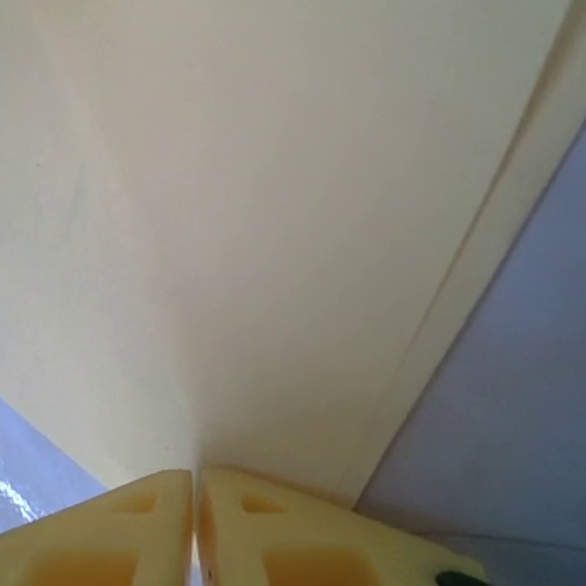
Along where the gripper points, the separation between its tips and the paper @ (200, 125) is 0.009 meters.
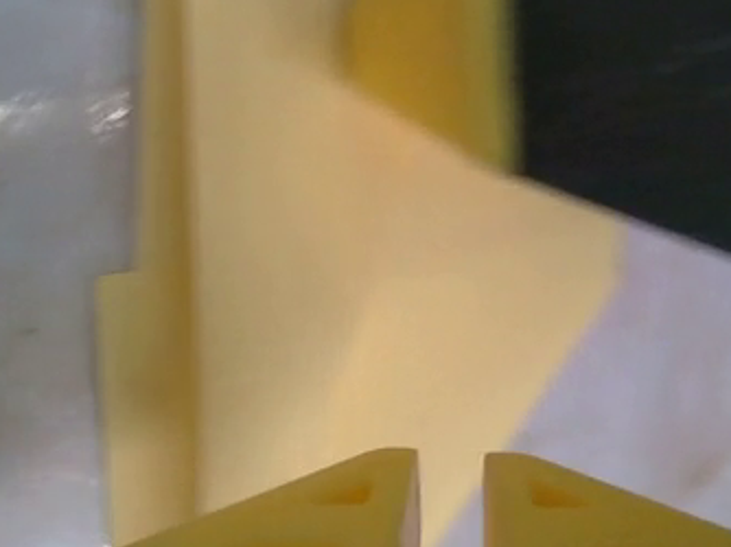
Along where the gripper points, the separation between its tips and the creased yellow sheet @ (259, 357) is 0.036 meters.
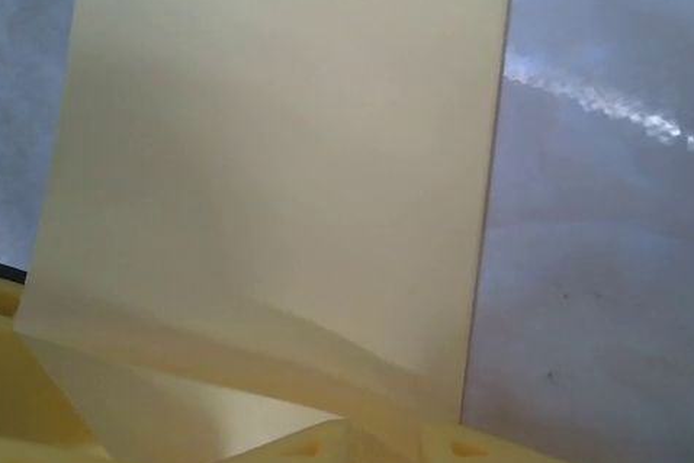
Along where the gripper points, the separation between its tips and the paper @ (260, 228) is 0.033 meters.
